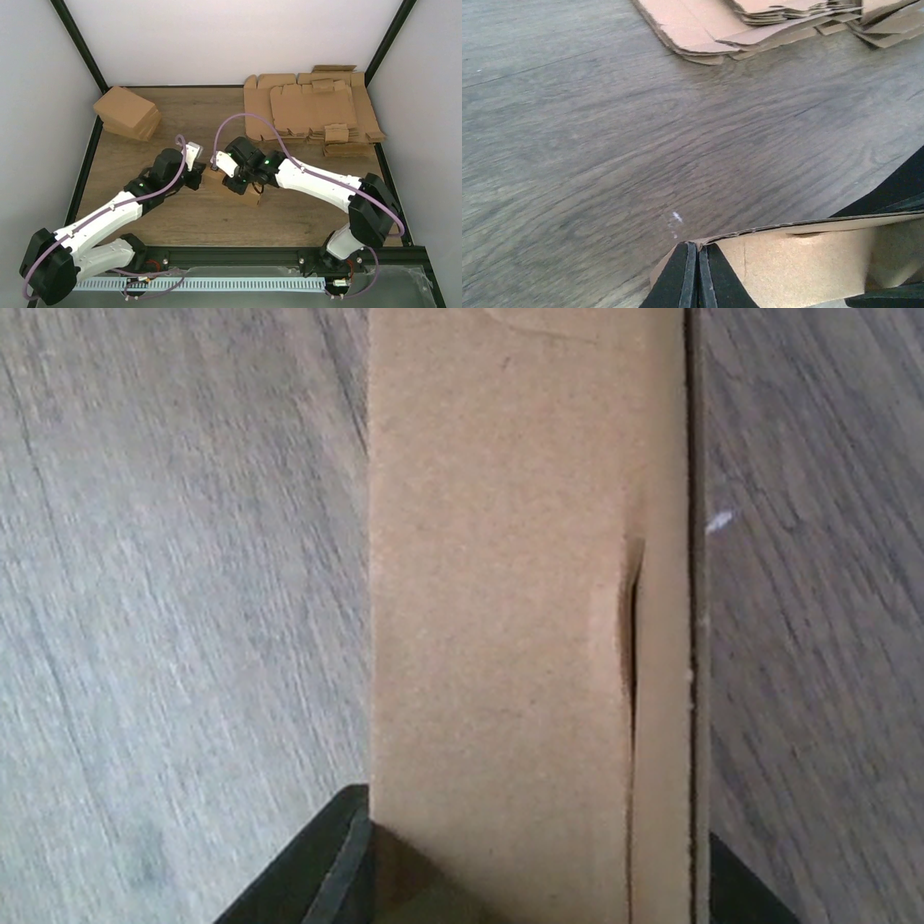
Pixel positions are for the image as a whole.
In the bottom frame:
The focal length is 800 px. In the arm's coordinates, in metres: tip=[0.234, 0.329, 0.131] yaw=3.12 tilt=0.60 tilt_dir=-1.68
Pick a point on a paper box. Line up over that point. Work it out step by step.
Paper box: pixel (498, 464)
Going straight down, the gripper lands at: (507, 833)
Error right in the image: about -0.003 m
Error up in the image: about 0.040 m
Image right, in the arm's axes = (cos(yaw), sin(yaw)) = (cos(3.12), sin(3.12)) = (-1.000, 0.022)
Image up, in the arm's axes = (-sin(yaw), cos(yaw)) = (-0.022, -1.000)
Move = error right * image right + error up * image up = -0.003 * (-1.000, 0.022) + 0.040 * (-0.022, -1.000) = (0.002, -0.040) m
New position = tip + move = (0.234, 0.329) + (0.002, -0.040) = (0.236, 0.289) m
Length of the move = sqrt(0.002^2 + (-0.040)^2) = 0.040 m
Lined up before the move (within 0.02 m)? 0.040 >= 0.02, so no
